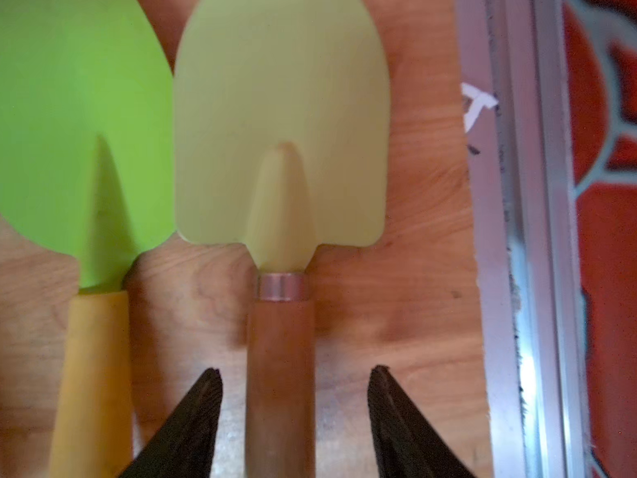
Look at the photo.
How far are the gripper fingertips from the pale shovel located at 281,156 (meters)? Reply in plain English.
The straight-line distance between the gripper tips and the pale shovel located at 281,156 is 0.074 metres.
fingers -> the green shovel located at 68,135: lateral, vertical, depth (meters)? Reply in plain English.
Relative to the gripper's fingertips, the green shovel located at 68,135 is positioned 0.079 metres left, 0.072 metres up and 0.034 metres forward.
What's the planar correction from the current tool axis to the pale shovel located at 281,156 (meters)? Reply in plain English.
To line the gripper up with the pale shovel located at 281,156 in its own frame, it should move 0.006 metres left and 0.065 metres up.
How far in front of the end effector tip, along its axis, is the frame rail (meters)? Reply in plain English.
The approach-axis offset between the TCP and the frame rail is 0.062 metres.
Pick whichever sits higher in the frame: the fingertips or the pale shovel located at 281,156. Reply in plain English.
In the frame, the pale shovel located at 281,156 appears higher than the fingertips.
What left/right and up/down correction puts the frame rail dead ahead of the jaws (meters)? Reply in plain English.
Depth aside, aligning with the frame rail needs a move of 0.117 metres right and 0.018 metres up.
